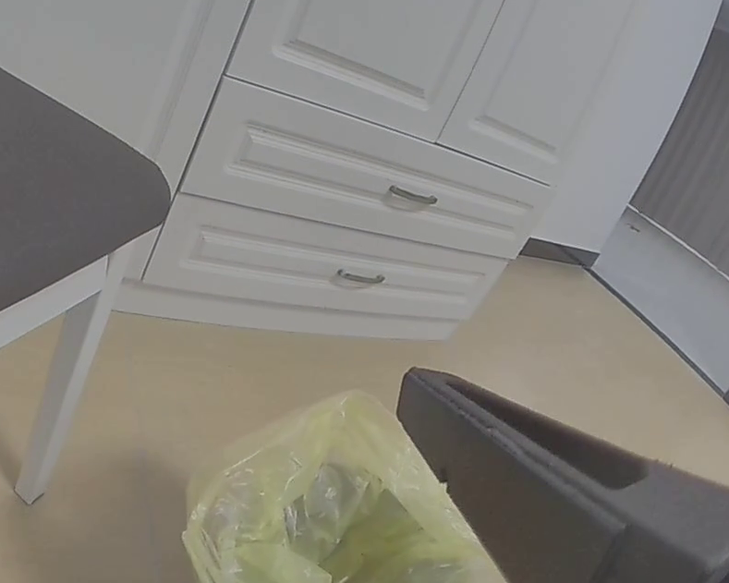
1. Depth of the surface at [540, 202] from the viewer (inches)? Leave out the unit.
42.1
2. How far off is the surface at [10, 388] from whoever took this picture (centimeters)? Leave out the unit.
53.2
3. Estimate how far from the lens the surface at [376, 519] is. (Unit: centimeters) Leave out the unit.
45.0
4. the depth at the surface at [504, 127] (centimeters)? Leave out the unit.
87.7
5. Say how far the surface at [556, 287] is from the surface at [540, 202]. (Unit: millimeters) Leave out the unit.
1140
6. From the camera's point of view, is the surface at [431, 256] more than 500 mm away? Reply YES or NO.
YES
